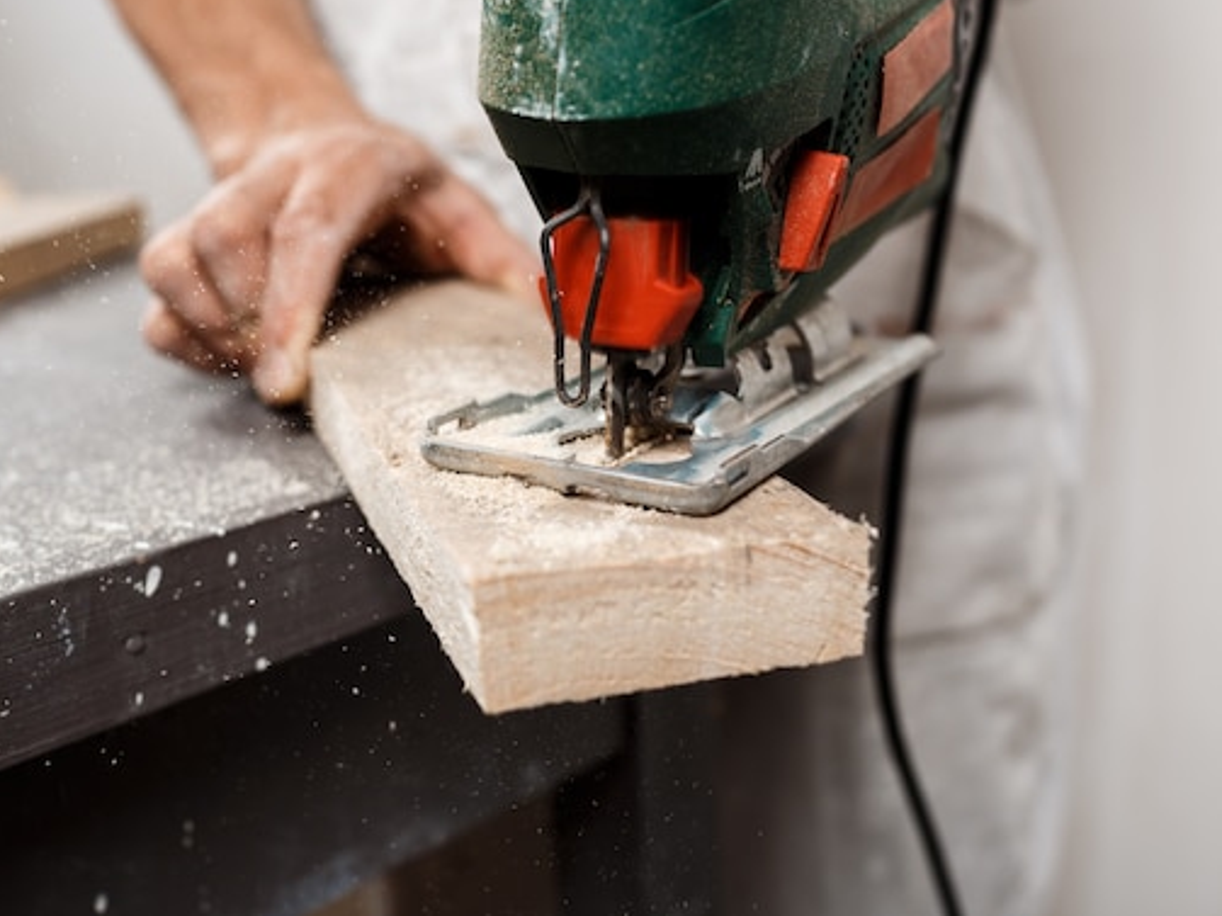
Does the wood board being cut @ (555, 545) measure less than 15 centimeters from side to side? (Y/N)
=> Y
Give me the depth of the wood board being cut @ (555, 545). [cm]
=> approximately 47 centimeters
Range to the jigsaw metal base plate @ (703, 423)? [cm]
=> approximately 52 centimeters
